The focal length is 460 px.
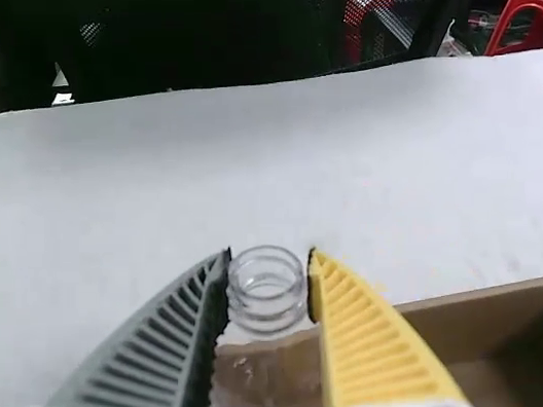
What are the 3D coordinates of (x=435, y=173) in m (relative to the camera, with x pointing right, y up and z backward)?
(0.120, 0.022, -0.337)

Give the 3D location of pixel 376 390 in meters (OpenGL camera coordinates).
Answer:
(0.020, -0.035, -0.087)

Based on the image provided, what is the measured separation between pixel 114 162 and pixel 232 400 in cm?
21.2

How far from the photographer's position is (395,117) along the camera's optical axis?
0.395 m

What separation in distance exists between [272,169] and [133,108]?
148 millimetres

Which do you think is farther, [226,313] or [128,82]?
[128,82]

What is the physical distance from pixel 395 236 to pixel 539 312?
10.3 cm

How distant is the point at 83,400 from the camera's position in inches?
3.21

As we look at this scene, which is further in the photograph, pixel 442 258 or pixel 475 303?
pixel 442 258

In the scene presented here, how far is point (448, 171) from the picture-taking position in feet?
1.113

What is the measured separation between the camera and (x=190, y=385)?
90mm

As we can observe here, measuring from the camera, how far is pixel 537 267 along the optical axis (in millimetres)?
269

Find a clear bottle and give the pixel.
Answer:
[267,291]

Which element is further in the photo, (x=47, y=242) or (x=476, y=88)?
(x=476, y=88)

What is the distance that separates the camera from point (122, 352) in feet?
0.303

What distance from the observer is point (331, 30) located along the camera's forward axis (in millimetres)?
458

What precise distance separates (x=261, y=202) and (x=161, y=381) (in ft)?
0.746

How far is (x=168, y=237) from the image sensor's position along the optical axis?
288 millimetres
